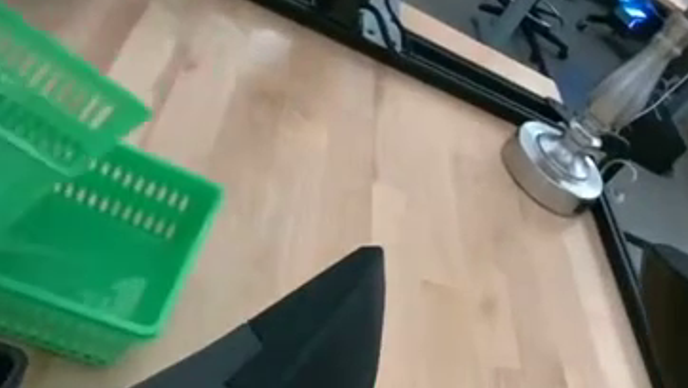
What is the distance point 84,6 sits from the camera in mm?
553

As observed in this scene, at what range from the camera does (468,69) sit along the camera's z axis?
30.27 inches

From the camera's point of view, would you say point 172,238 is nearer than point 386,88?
Yes

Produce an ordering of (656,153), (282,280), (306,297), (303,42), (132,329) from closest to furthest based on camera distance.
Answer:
(306,297)
(132,329)
(282,280)
(303,42)
(656,153)

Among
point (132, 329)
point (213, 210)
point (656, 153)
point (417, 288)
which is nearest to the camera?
point (132, 329)

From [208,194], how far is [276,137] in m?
0.153

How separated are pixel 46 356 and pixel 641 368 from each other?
48.4cm

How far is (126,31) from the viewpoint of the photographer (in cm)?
55.3

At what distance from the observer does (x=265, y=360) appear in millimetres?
67

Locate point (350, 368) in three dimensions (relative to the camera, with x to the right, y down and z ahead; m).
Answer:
(0.001, 0.023, 0.084)

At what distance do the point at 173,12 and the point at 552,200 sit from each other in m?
0.431

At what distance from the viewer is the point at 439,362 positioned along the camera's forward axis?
45.7cm

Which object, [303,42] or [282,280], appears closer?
[282,280]

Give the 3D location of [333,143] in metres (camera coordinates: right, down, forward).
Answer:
(-0.007, -0.047, 0.575)

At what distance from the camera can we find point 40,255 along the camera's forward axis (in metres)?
0.385

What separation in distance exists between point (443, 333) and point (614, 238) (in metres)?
0.297

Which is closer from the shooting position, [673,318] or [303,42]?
[673,318]

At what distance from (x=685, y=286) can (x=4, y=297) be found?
0.311 metres

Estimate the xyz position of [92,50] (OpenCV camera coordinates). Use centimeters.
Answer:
(-19.5, -11.4, 51.9)

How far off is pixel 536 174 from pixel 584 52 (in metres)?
3.210

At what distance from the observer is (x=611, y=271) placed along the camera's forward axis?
63.9 cm

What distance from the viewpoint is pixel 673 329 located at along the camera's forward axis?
0.281 feet

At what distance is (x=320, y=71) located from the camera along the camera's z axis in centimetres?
64.5
